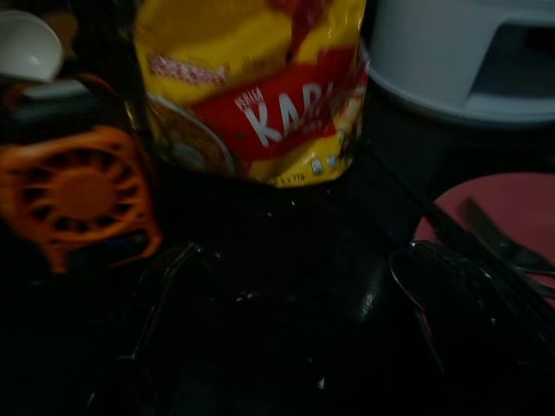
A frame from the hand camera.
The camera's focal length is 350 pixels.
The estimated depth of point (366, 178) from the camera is 0.28 metres.
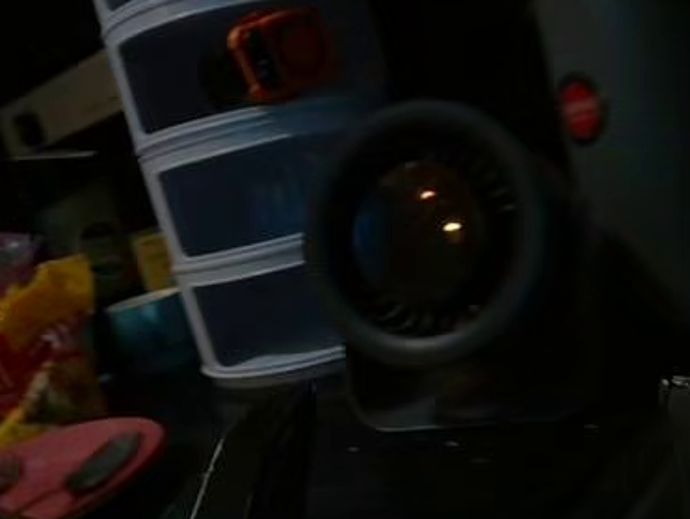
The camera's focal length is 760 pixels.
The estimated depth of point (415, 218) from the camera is 0.41 metres.
